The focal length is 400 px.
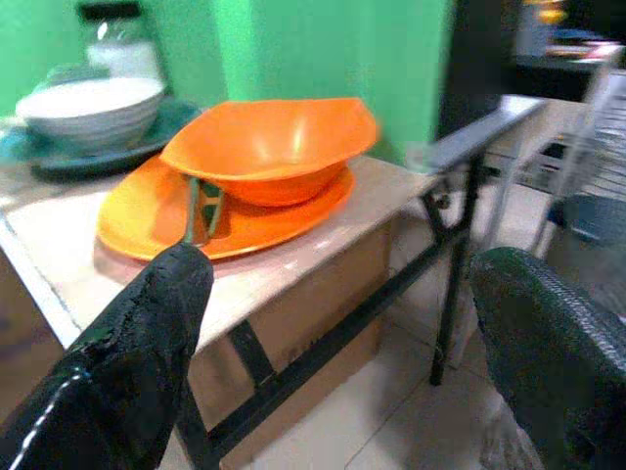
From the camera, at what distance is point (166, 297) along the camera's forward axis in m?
0.07

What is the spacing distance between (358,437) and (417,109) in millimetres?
727

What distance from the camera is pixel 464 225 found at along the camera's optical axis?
0.73 metres

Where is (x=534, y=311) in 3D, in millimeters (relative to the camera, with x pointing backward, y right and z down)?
(-73, 41, 15)

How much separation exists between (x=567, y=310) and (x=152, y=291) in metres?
0.07

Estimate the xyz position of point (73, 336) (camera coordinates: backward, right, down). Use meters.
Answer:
(-0.222, -0.134, 0.059)

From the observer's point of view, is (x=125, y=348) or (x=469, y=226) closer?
(x=125, y=348)

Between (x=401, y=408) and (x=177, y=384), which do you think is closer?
(x=177, y=384)

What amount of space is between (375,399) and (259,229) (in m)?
0.74

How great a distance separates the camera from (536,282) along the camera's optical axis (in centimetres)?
7.4

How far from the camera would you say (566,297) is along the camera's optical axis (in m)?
0.07

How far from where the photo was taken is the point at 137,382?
0.210 feet

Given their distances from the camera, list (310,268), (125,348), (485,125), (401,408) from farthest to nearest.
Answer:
(401,408) → (485,125) → (310,268) → (125,348)

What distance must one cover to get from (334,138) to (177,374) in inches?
13.32

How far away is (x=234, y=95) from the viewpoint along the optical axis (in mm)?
571

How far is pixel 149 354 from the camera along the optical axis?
66 mm

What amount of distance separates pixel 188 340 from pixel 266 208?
0.26 metres

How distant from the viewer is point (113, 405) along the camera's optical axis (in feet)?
0.20

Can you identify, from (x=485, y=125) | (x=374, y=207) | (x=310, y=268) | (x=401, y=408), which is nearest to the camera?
(x=310, y=268)

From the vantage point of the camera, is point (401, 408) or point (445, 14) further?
point (401, 408)

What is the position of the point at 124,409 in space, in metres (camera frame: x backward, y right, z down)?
(-0.062, -0.029, 0.028)

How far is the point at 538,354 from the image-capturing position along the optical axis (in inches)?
2.87
